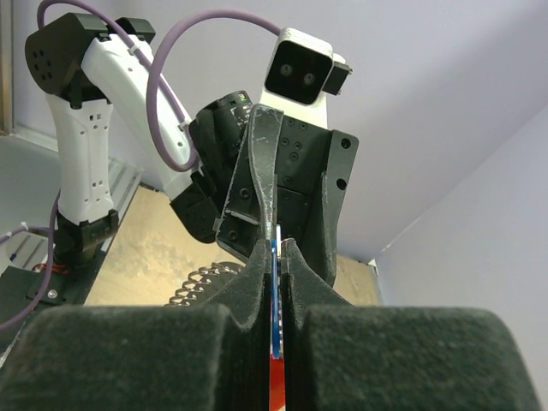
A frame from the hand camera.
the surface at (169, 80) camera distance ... 69.8 cm
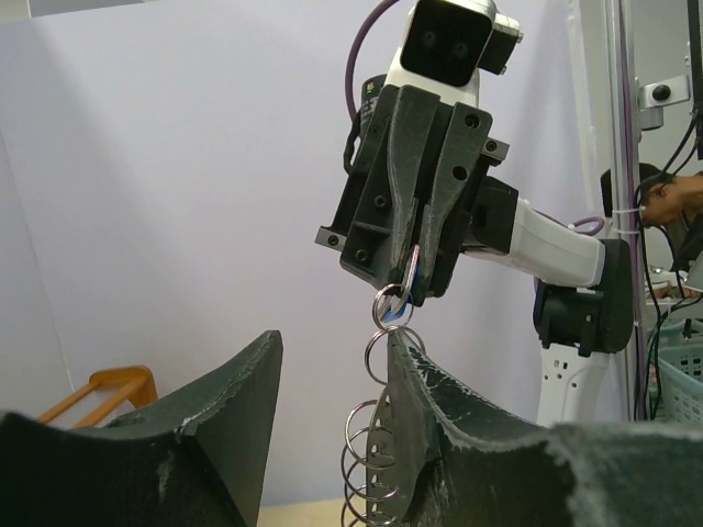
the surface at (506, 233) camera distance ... 35.4 cm
